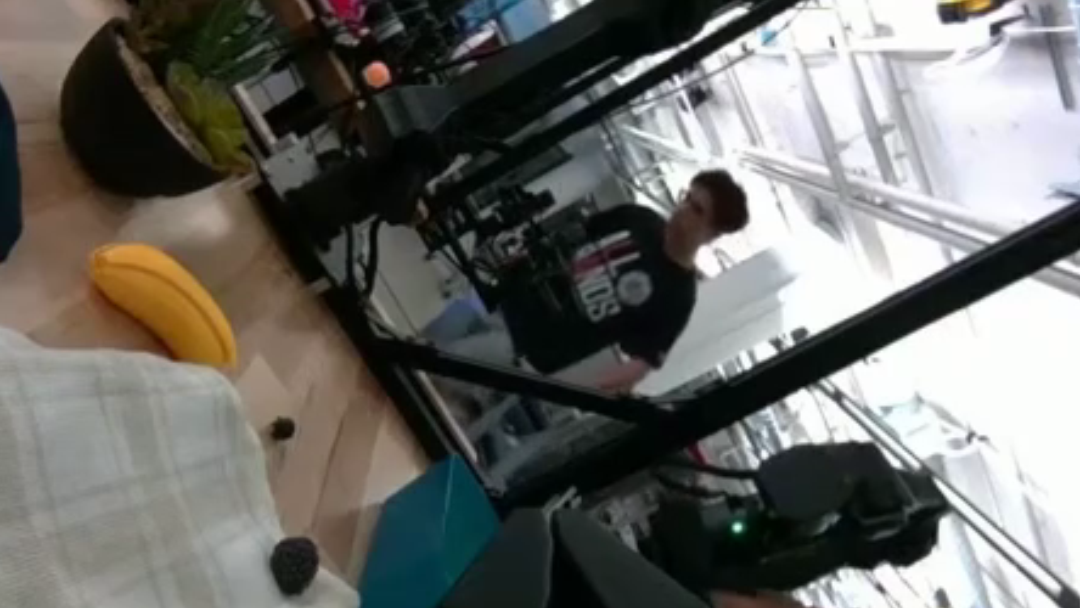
### Judging by the image, how wide do you think the banana is? In centimetres, please. Format: JSON
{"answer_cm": 3.4}

### How long is the banana in actual size? In centimetres, please. Format: JSON
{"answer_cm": 8.8}

### I need the actual distance from the small potted plant at x=152, y=115 to the banana at x=147, y=283, not the on-screen one. In centimetres, please. Format: JSON
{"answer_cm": 10.1}

